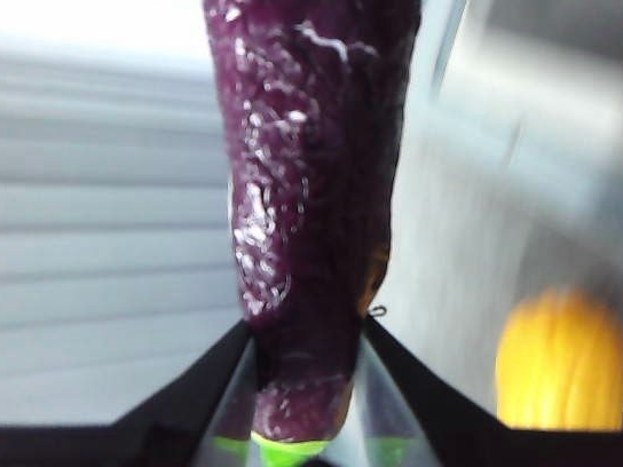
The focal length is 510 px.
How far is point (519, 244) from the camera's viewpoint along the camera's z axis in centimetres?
24.3

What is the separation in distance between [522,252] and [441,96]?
0.097 metres

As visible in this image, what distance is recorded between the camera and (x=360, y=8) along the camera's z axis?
83 mm

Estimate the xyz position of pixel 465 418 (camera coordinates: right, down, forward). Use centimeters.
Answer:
(2.5, 3.0, 8.4)

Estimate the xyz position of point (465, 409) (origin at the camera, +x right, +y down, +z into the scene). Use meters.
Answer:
(0.026, 0.029, 0.087)

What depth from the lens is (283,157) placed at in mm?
94

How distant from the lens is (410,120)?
309mm

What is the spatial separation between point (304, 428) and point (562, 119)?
0.171 meters

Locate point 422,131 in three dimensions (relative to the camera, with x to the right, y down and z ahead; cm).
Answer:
(6.4, -6.0, 29.9)

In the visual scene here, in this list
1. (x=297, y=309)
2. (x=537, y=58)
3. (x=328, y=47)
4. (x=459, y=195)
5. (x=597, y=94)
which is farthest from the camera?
(x=459, y=195)

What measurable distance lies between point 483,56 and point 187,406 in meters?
0.230

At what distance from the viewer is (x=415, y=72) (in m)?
0.302

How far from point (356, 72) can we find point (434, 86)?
0.215 m

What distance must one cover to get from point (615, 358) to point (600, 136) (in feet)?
0.282

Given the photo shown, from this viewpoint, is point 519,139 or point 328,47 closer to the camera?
point 328,47

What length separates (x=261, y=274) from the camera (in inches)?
4.20

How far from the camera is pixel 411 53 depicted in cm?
9.3

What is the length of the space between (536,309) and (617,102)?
3.38 inches

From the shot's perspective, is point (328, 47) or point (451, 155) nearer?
point (328, 47)

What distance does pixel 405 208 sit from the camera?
0.318m

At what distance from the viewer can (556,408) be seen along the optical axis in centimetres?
19.8

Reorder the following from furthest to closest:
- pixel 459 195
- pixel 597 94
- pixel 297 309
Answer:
pixel 459 195 → pixel 597 94 → pixel 297 309

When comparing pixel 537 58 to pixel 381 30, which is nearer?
pixel 381 30
